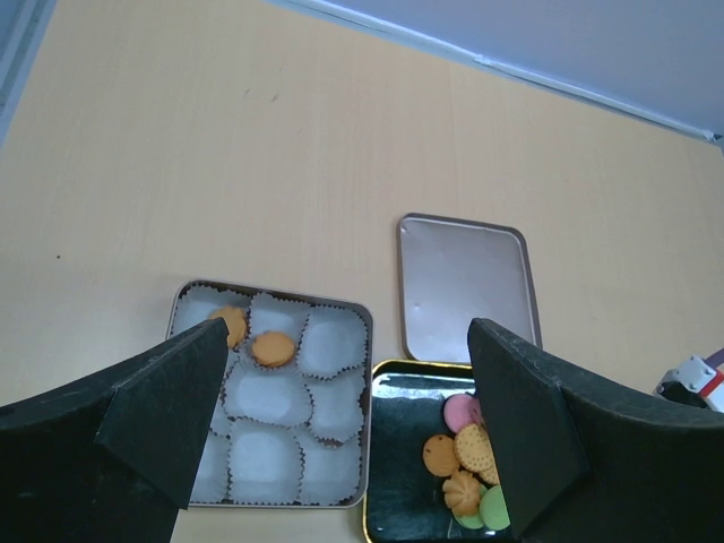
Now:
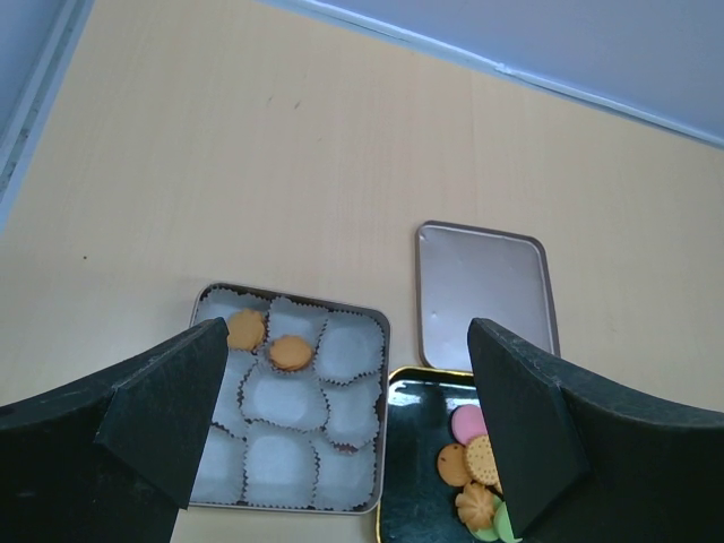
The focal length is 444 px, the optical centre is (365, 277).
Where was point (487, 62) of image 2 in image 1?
[465, 53]
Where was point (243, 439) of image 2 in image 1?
[227, 437]
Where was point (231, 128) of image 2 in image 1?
[207, 122]
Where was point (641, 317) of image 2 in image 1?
[620, 305]
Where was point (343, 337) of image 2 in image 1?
[326, 332]
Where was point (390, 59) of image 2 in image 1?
[369, 50]
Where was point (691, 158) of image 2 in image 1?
[667, 148]
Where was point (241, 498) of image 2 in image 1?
[226, 496]
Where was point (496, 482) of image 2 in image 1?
[480, 471]
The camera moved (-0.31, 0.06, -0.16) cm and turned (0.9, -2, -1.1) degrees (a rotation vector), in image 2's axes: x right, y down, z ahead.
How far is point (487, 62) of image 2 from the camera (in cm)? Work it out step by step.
Same point in image 1: (465, 53)
Lens distortion: small
With the camera's turn undone = (465, 53) rotated by (-0.9, 2, 1.1) degrees = (485, 62)
Disparity in x = 485 − 487 = -2 px, too small to triangulate
Depth by eye ≈ 69.5 cm
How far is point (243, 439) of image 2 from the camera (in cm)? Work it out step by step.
Same point in image 1: (227, 437)
Lens distortion: small
With the camera's turn undone = (227, 437) rotated by (-0.9, 2, 1.1) degrees = (240, 441)
Disparity in x = 240 − 243 = -3 px, too small to triangulate
Depth by eye ≈ 39.1 cm
